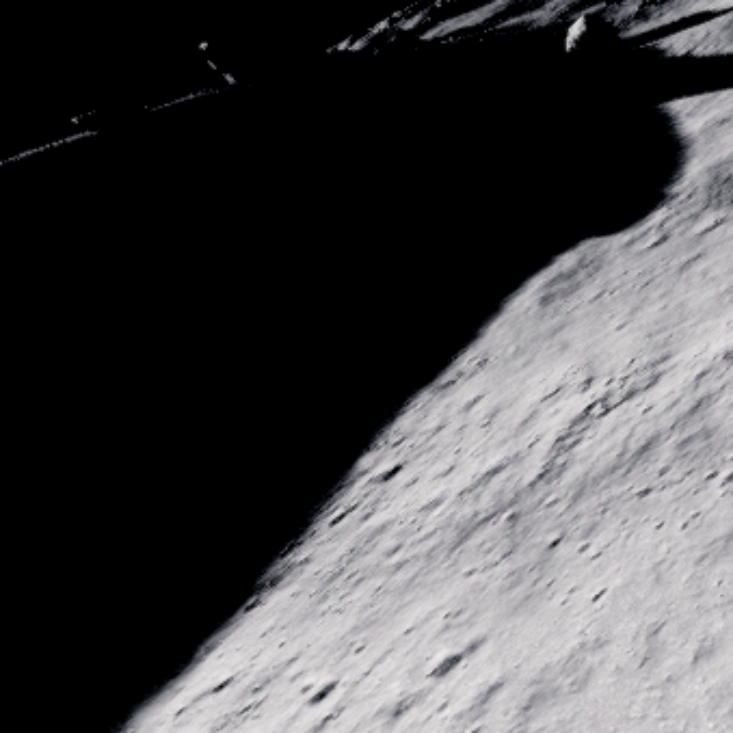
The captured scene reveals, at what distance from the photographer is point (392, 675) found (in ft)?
46.8

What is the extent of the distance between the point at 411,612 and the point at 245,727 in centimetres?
484

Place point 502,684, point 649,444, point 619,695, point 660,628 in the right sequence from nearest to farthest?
1. point 619,695
2. point 660,628
3. point 502,684
4. point 649,444

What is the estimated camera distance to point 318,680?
15.7m

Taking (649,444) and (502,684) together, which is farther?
(649,444)

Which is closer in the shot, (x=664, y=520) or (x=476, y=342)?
(x=664, y=520)

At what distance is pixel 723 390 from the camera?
16343 mm

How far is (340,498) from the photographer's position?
23306 millimetres

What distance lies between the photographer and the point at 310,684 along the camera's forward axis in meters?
15.8

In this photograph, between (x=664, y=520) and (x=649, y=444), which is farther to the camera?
(x=649, y=444)

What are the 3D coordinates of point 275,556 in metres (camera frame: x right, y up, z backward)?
(-2.92, -6.34, -22.35)

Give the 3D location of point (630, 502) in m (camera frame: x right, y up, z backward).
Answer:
(5.83, -3.03, -14.54)

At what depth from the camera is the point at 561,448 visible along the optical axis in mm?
18239

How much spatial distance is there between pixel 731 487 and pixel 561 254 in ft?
68.2

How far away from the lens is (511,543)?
15856 mm

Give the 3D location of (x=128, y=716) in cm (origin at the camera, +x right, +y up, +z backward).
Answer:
(-664, -992, -1888)

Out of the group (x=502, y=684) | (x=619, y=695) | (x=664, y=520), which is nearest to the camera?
(x=619, y=695)

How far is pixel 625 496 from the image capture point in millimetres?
14824

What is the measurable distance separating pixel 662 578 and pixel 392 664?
20.2ft

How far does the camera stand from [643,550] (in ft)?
42.6

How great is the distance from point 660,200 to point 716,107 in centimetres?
1190

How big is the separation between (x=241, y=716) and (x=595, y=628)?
366 inches

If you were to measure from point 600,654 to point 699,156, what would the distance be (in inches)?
1211
